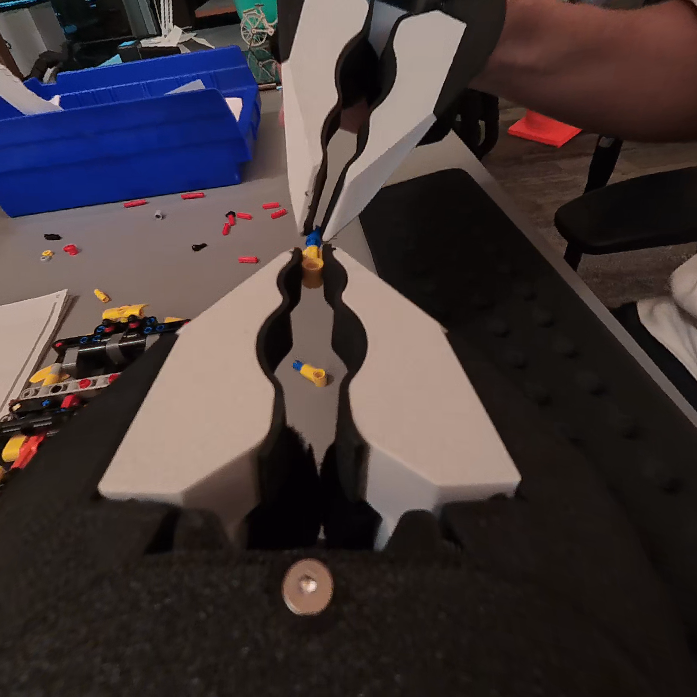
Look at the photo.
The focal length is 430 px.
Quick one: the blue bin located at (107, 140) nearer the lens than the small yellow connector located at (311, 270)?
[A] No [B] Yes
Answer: [A]
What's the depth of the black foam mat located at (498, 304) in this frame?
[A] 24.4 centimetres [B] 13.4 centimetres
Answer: [A]
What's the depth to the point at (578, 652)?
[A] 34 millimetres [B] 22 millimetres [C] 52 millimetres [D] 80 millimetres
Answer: [C]
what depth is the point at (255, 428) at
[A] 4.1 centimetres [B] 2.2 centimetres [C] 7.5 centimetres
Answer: [C]
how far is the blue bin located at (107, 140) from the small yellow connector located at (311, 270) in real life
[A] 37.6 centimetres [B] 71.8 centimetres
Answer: [A]
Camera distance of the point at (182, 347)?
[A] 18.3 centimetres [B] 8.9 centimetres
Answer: [B]
